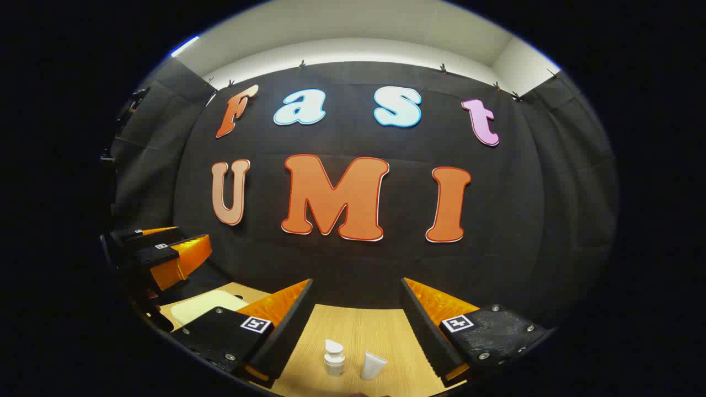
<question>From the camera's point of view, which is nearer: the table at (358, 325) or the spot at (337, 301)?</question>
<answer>The table at (358, 325)</answer>
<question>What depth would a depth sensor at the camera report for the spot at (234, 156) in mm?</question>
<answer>623 mm</answer>
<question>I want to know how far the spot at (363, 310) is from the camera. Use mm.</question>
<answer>615 mm</answer>
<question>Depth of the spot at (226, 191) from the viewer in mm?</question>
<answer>619 mm</answer>
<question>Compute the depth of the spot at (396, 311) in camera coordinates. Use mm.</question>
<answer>597 mm</answer>
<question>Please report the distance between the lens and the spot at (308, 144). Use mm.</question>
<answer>601 mm</answer>
